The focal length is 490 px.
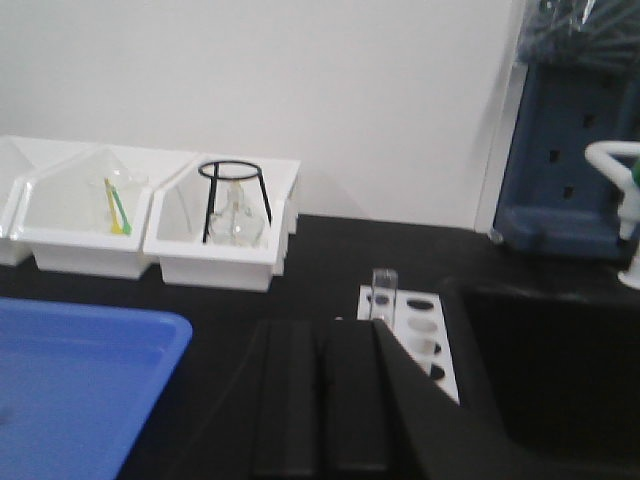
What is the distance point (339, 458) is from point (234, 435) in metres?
0.016

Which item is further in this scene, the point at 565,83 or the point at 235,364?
the point at 565,83

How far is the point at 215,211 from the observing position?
2.103ft

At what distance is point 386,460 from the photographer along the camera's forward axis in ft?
0.249

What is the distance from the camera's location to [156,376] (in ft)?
1.352

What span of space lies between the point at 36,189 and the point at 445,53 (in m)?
0.576

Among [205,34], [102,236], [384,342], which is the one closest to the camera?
[384,342]

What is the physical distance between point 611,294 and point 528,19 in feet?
1.212

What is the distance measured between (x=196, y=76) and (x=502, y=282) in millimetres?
542

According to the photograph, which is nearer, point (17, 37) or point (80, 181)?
point (80, 181)

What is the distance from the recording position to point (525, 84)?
713 millimetres

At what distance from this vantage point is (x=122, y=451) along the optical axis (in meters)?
0.342

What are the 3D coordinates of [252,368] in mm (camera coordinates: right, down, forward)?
(-13, 27, 96)

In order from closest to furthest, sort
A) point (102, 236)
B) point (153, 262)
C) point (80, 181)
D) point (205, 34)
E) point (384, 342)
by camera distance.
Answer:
point (384, 342) < point (102, 236) < point (153, 262) < point (80, 181) < point (205, 34)

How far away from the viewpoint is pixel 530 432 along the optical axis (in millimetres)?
700

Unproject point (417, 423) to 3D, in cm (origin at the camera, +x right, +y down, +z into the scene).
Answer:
(1.5, 3.0, 7.6)

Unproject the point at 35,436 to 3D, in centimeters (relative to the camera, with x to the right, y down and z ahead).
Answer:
(-22.1, 16.0, 38.8)

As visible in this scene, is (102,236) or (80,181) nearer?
(102,236)

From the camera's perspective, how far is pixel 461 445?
0.070 m

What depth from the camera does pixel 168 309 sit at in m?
0.556

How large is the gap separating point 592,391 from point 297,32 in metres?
0.644

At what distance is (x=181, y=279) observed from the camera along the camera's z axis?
23.60 inches

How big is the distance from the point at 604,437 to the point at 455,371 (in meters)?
0.362
